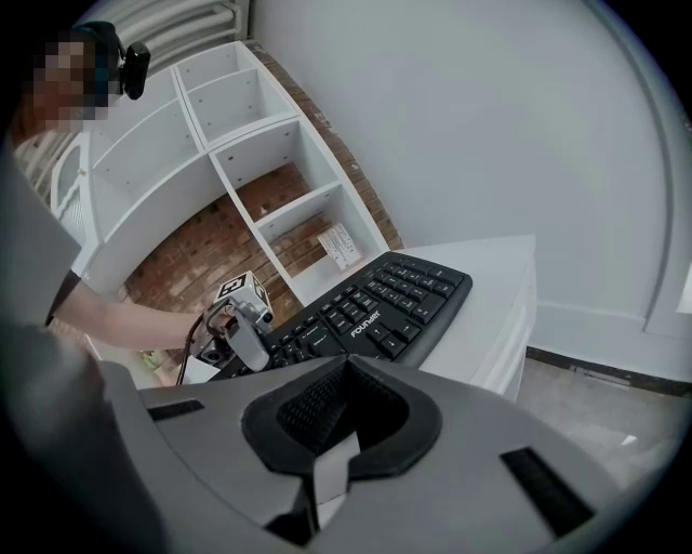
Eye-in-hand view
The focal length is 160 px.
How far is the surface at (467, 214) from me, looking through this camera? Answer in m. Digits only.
0.487
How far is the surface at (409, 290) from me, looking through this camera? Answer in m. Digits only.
0.186
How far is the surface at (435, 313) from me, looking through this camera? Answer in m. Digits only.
0.153
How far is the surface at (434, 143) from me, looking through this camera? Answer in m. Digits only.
0.414
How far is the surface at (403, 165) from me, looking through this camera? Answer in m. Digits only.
0.566
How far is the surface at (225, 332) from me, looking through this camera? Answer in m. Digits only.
0.190
